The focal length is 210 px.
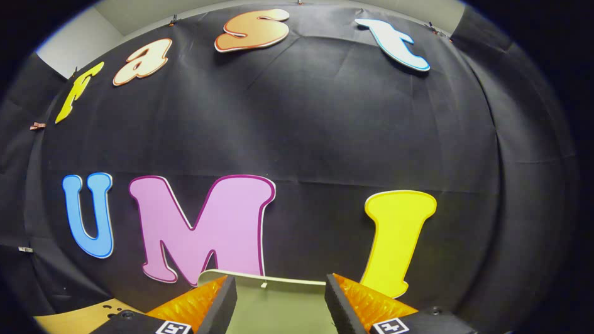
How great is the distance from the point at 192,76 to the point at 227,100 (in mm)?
146

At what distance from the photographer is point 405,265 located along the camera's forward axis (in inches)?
13.26

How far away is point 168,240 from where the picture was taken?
34.6 centimetres

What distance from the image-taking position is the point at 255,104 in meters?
0.383

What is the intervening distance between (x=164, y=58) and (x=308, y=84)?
1.487ft

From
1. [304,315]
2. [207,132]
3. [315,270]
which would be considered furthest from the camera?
[207,132]

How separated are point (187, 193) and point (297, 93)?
12.52 inches

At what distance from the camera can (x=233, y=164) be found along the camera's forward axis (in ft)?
1.199

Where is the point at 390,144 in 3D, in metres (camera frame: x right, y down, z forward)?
(0.184, -0.054, 0.363)

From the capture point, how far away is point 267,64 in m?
0.398

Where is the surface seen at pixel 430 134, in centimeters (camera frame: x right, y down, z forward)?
(29.5, -9.1, 36.7)

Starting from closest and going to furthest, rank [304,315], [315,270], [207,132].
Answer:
[304,315] → [315,270] → [207,132]

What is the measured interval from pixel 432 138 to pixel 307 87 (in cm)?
29.4

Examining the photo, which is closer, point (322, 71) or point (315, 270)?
point (315, 270)

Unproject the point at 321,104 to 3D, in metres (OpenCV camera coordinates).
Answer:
(0.050, -0.141, 0.378)

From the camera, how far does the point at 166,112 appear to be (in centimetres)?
38.4

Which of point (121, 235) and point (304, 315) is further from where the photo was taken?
point (121, 235)

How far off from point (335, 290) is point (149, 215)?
438mm

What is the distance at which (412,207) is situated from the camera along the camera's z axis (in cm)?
34.1

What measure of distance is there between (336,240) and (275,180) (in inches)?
6.72

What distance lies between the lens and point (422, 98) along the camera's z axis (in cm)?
38.2

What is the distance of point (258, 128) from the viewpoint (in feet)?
1.230

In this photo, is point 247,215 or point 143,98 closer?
point 247,215
